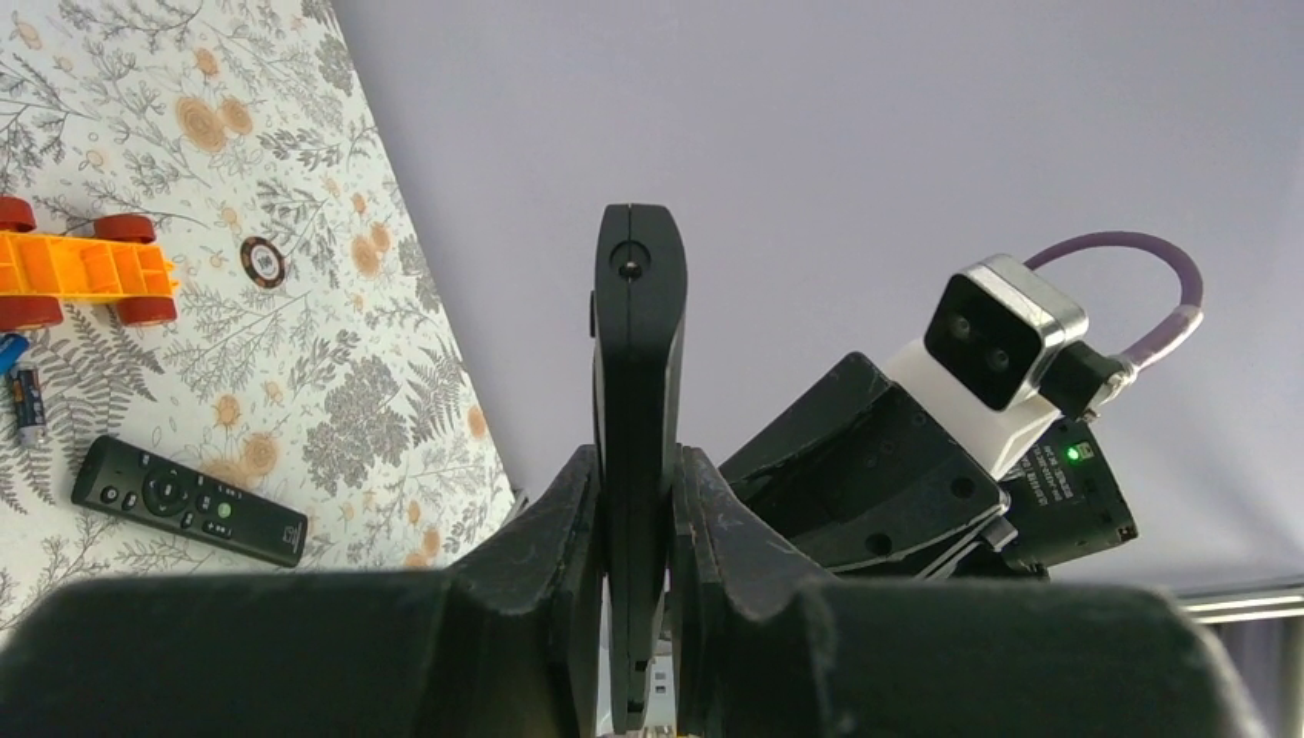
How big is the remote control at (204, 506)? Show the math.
True span ≈ 14.7 cm
Opposite edges: (82, 466), (304, 540)
Apparent span = √((304 - 82)² + (540 - 466)²) = 234 px
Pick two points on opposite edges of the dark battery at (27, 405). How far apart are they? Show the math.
True span ≈ 4.1 cm
Opposite edges: (21, 363), (34, 445)
Apparent span = √((34 - 21)² + (445 - 363)²) = 83 px
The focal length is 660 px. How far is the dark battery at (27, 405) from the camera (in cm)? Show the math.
Distance = focal length × true span / apparent span = 660 × 4.1 / 83 = 32.6 cm
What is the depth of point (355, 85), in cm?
68.1
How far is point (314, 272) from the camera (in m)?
0.560
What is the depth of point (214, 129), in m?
0.485
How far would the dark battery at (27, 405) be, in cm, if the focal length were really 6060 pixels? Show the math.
Distance = focal length × true span / apparent span = 6060 × 4.1 / 83 = 299.3 cm
